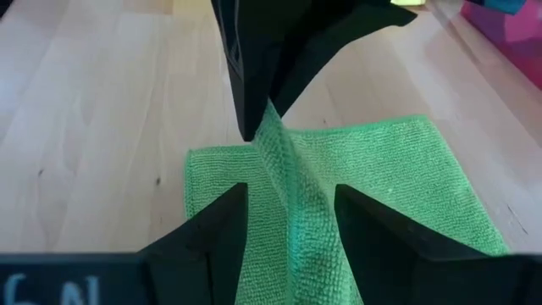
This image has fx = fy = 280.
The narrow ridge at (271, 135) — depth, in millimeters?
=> 124
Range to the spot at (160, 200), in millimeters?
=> 167
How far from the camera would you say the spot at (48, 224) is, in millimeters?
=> 150
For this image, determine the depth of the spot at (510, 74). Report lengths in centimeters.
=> 30.8
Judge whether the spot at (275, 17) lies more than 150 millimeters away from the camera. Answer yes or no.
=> No.
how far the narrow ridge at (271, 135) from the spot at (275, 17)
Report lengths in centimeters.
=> 5.0
